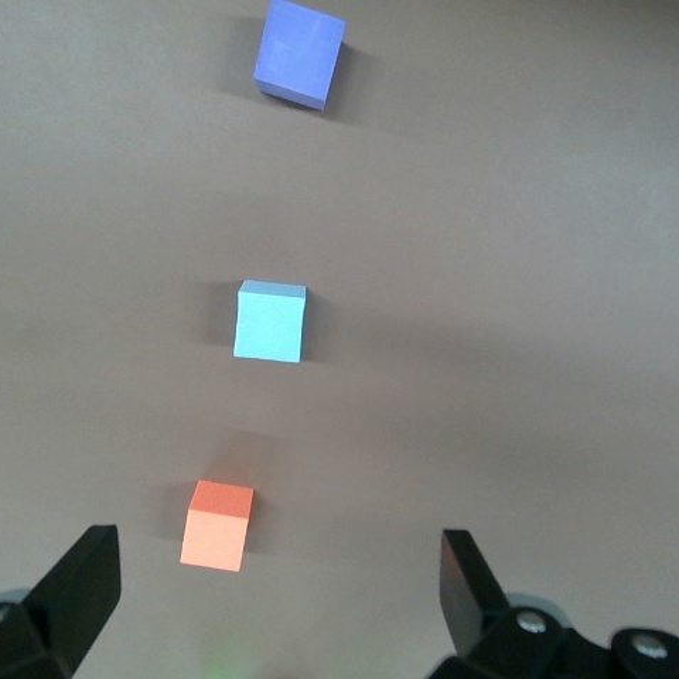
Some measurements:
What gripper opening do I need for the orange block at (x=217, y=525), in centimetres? Somewhere near 6.1 centimetres.
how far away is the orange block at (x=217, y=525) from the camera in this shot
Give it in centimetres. Roughly 53.9 centimetres from the viewpoint.
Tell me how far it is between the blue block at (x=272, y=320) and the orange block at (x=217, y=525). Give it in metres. Straight line: 0.218 metres.
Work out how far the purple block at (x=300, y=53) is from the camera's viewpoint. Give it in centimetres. That's 42.4 centimetres.
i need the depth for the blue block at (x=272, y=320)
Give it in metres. Depth: 0.478 metres.
